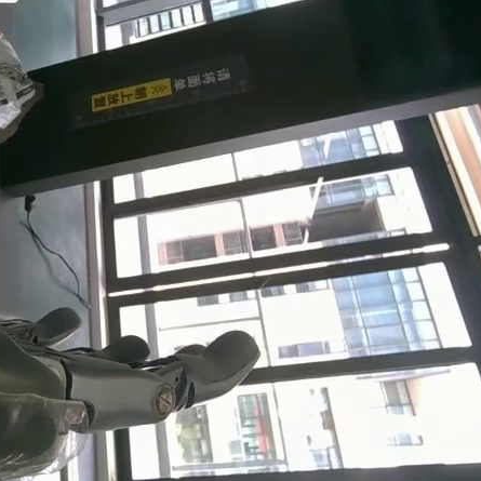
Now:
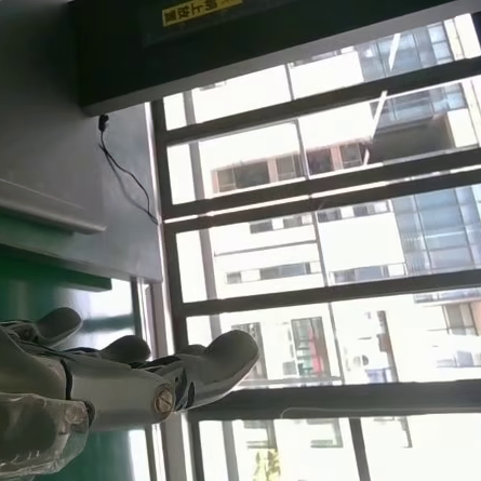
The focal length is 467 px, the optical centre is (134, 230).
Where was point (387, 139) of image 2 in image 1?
[325, 220]
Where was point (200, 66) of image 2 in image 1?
[129, 153]
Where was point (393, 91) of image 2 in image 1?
[328, 178]
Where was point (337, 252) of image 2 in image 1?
[281, 328]
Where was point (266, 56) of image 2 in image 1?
[195, 148]
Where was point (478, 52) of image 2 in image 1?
[400, 148]
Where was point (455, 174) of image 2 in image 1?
[386, 258]
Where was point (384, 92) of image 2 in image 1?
[320, 178]
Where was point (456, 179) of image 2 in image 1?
[388, 263]
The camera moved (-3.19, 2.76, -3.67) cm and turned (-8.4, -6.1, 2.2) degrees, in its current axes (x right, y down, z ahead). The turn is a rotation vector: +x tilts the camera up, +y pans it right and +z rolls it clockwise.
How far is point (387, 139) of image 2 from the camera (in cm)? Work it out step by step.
In image 1: (325, 220)
Lens distortion: small
Corrected for the turn = (325, 220) rotated by (8.4, 6.1, -2.2) degrees = (388, 140)
Shift in x = 388 - 387 = 1 px, too small to triangulate
Estimated depth ≈ 279.2 cm
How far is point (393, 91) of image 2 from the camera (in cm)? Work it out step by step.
In image 1: (328, 178)
Lens distortion: small
Corrected for the turn = (328, 178) rotated by (8.4, 6.1, -2.2) degrees = (393, 93)
Shift in y = 93 - 91 = 2 px, too small to triangulate
Estimated depth ≈ 280.7 cm
